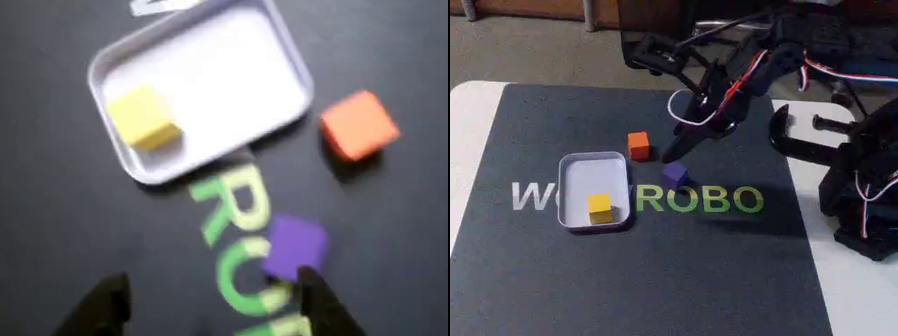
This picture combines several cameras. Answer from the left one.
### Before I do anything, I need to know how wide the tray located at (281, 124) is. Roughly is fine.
12 centimeters

